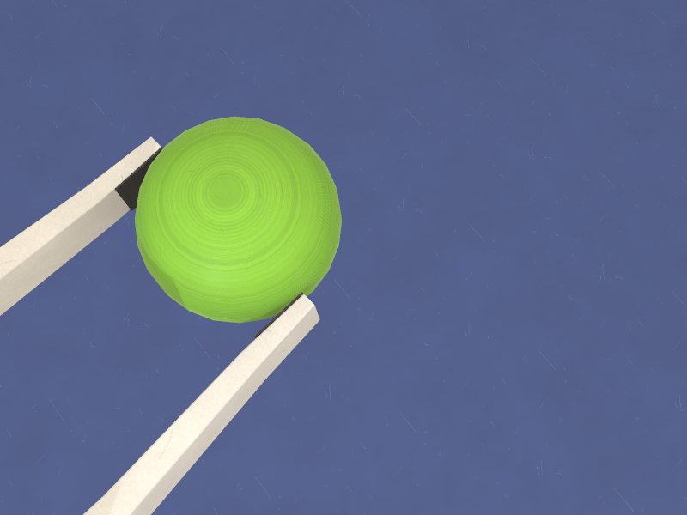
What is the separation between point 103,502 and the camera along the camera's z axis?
1.179 ft

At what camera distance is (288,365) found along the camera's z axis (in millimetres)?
1268

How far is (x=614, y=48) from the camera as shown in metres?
1.42

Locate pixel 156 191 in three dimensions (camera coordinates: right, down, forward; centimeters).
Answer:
(-5.5, -2.0, 36.6)

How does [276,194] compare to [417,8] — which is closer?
[276,194]

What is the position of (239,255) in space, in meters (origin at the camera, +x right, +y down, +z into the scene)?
(-0.030, -0.001, 0.358)

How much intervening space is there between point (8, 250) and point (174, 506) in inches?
34.11

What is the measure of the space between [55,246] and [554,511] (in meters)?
0.91

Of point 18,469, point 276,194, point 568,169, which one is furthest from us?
point 568,169

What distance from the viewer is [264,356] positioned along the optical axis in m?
0.37

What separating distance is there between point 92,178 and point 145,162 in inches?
39.15

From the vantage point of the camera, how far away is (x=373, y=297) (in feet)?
4.26

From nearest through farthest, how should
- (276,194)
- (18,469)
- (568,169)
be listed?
(276,194)
(18,469)
(568,169)

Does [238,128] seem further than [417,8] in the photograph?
No

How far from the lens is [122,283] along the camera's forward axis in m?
1.30

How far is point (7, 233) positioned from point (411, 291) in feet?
1.44

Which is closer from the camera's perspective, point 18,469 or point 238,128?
point 238,128

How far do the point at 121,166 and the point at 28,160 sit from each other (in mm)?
1020

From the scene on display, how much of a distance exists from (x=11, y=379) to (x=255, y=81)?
0.43 m

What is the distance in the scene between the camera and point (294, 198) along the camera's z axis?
36.2 cm

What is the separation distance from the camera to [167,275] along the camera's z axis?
36.8cm

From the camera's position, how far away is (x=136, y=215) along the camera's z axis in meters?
0.38

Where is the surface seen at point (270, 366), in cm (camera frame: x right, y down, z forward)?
(-2.3, 3.4, 38.2)
